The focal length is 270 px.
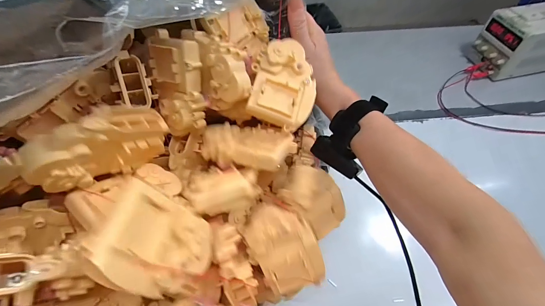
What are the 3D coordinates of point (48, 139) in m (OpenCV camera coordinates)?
(-0.147, -0.009, 0.179)

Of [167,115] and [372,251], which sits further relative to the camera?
[372,251]

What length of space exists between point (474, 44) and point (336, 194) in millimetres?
814

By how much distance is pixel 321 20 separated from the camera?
6.975 ft

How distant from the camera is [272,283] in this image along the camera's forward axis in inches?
11.82

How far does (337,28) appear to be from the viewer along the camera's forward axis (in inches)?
78.32

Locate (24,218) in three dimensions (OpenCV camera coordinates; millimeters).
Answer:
(-195, 51, 215)

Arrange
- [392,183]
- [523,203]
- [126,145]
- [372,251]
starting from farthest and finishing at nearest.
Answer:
[523,203]
[372,251]
[392,183]
[126,145]

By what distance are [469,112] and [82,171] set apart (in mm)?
850

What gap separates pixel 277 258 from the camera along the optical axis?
0.300 meters

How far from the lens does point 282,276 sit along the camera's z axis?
11.82 inches

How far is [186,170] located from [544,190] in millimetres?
1004

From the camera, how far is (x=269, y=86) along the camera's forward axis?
0.974ft

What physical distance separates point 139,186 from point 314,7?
2.272 meters

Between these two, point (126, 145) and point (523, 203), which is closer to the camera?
point (126, 145)

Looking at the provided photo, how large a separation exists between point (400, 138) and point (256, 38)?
0.200 metres

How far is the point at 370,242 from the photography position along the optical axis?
0.520 m

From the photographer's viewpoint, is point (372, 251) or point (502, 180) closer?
point (372, 251)

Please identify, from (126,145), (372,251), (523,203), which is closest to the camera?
(126,145)

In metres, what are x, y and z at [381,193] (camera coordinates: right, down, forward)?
(0.123, 0.046, 0.306)

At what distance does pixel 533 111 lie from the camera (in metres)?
0.784

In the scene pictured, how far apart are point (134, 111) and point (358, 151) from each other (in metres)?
0.236

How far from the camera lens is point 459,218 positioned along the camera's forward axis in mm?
232
